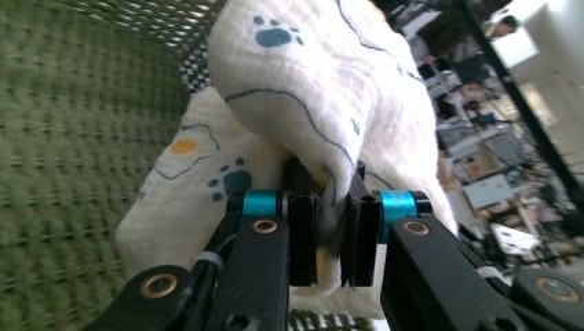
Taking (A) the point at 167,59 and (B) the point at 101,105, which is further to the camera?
(A) the point at 167,59

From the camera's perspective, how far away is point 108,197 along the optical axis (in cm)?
20.8

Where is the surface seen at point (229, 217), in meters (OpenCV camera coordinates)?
(-0.017, 0.014, 0.081)

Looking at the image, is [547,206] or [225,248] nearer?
[225,248]

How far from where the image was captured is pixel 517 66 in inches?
174.34

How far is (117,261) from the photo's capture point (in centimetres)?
19.6

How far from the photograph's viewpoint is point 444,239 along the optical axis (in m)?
0.067

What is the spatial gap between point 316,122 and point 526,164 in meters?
5.035

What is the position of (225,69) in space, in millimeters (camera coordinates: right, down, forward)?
(-20, -28, 88)

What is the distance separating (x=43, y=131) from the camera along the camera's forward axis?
194 mm

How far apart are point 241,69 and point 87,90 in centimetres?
20.3

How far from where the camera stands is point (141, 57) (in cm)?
28.1

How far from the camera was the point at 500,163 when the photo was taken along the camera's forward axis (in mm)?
4034

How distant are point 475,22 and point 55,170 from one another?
4.582 feet

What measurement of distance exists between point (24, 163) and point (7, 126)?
0.025 m

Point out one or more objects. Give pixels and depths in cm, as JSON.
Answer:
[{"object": "cloth", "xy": [303, 104], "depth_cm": 8.6}]

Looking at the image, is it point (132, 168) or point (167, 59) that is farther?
point (167, 59)

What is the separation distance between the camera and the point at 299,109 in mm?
86
